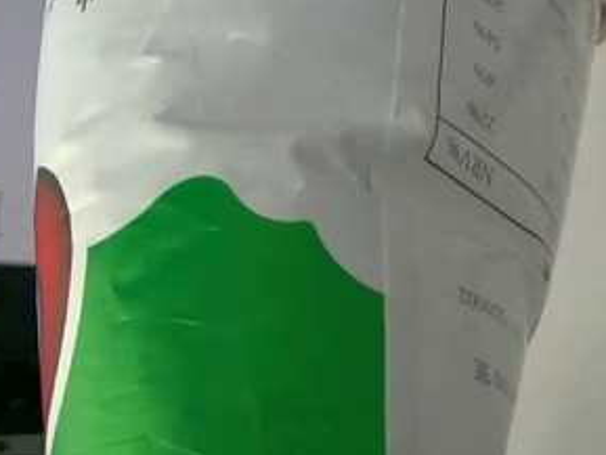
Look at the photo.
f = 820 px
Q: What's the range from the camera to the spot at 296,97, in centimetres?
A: roughly 7.8 centimetres
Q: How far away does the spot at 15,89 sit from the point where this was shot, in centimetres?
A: roughly 77.6 centimetres
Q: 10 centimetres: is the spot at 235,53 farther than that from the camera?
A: no
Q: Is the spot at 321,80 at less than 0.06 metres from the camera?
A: no
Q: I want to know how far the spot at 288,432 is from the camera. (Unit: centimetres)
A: roughly 7.0 centimetres
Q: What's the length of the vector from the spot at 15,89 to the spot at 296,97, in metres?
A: roughly 0.756 metres
